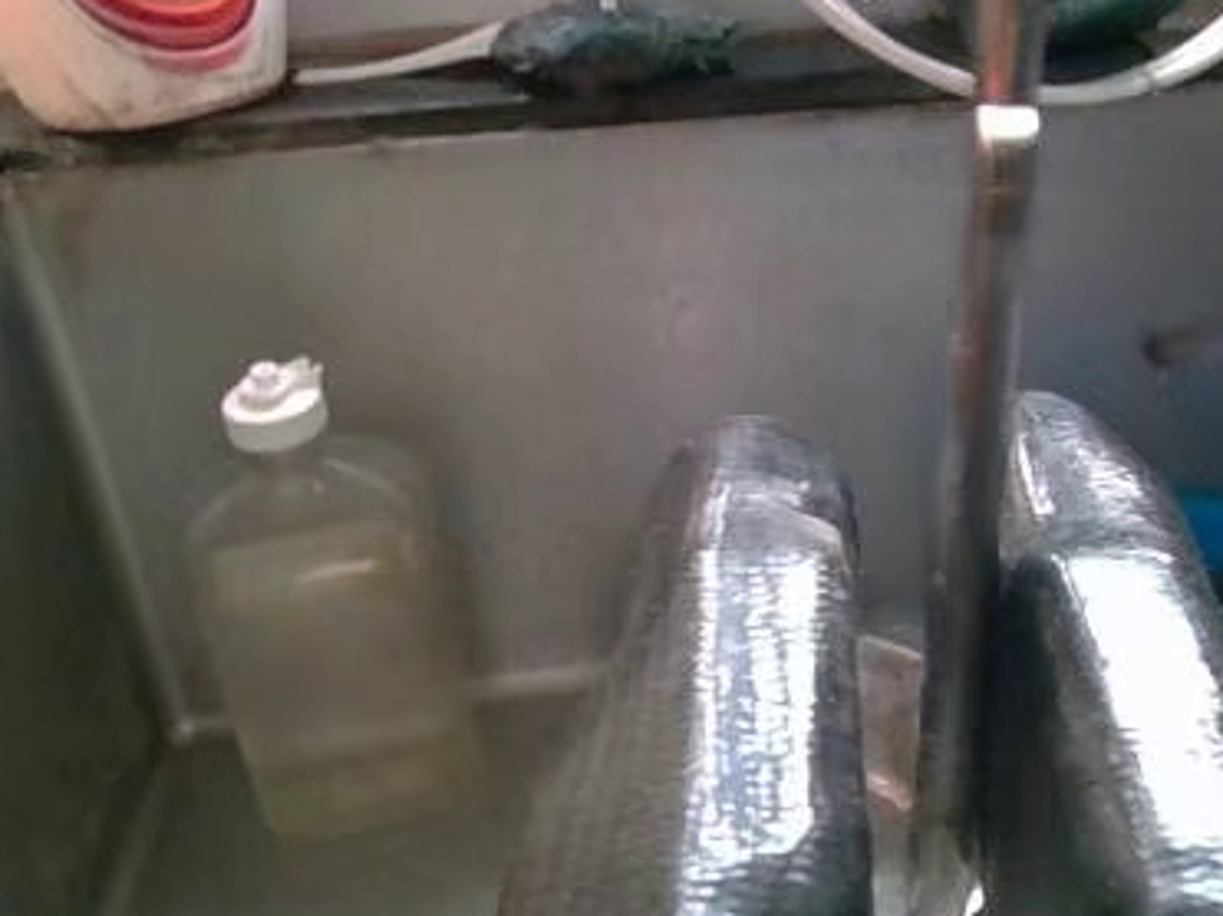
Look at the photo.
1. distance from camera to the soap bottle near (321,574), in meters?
About 0.40m
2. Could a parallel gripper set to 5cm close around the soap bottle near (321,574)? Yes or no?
No
